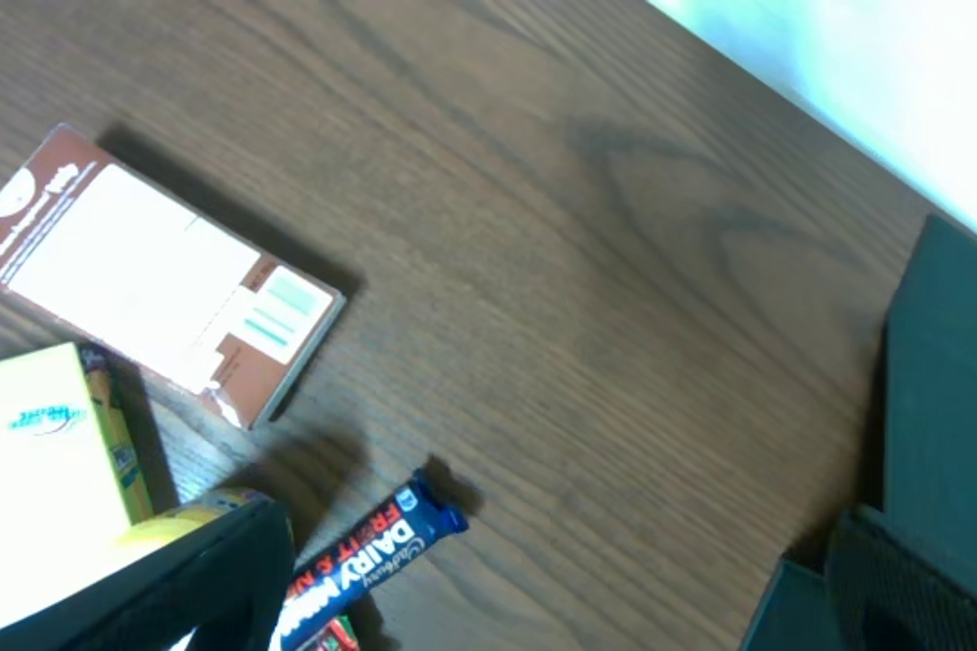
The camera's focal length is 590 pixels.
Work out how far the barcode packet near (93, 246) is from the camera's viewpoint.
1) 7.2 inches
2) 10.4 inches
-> 2)
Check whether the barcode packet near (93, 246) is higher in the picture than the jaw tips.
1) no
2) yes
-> 2)
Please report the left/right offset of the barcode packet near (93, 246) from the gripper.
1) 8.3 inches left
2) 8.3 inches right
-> 1)
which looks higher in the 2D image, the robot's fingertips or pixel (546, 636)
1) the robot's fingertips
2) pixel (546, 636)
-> 1)
